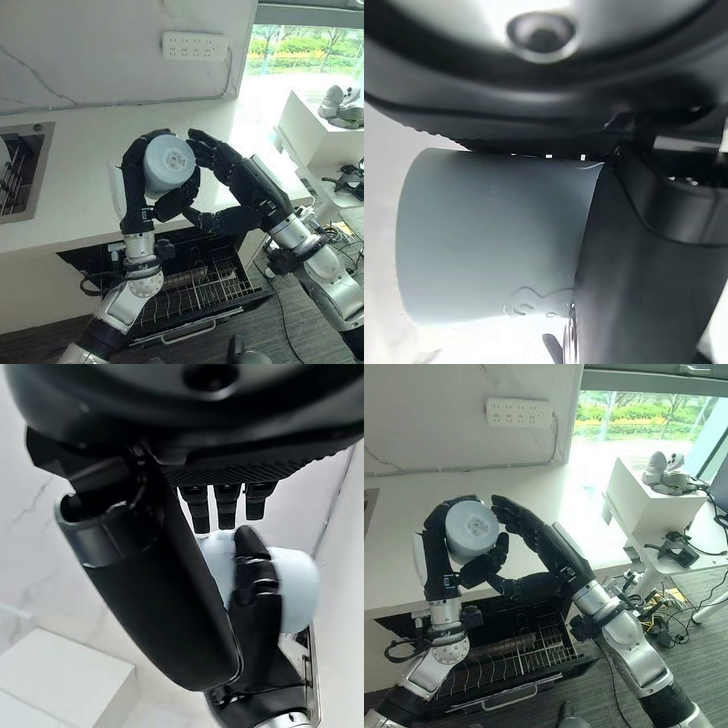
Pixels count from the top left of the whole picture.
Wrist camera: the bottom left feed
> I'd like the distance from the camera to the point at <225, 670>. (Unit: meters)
0.089
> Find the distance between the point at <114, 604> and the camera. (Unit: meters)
0.071
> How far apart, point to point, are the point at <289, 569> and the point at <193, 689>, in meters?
0.126
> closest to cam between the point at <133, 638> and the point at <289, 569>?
point at <133, 638>
